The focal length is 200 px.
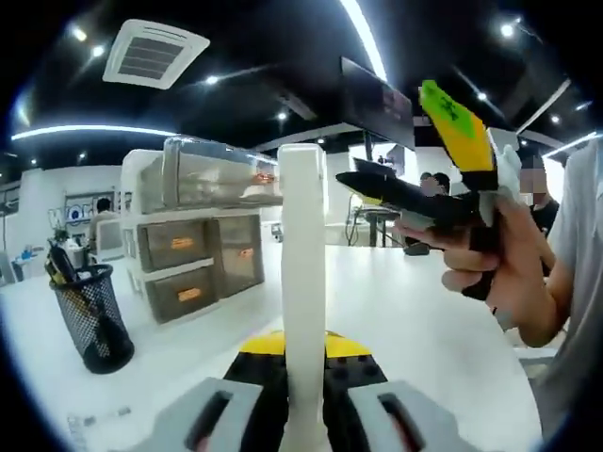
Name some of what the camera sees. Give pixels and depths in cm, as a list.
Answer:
- tabletop (415, 319): 21.3 cm
- upright white plastic strip (303, 282): 6.9 cm

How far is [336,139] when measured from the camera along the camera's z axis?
4.318 m

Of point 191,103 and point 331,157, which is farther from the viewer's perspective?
point 331,157

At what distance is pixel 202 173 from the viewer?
0.475 ft

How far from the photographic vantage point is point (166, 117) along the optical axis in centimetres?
231.0

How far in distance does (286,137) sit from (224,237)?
4.578 m

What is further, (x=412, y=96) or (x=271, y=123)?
(x=271, y=123)

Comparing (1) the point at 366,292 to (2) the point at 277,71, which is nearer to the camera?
(1) the point at 366,292

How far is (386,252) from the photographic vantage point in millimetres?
635

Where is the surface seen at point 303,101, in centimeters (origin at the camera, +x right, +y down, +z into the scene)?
(-3.5, -239.6, 290.7)

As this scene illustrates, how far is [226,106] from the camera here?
2.668m

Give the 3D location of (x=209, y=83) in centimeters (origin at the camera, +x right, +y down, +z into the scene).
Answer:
(-135.5, -217.1, 191.9)

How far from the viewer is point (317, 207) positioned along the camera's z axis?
70 millimetres

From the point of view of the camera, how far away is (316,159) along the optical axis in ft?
0.233

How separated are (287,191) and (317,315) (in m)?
0.046

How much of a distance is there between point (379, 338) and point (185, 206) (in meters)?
0.230

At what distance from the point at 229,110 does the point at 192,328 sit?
3712 mm

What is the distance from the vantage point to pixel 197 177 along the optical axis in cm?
14.2
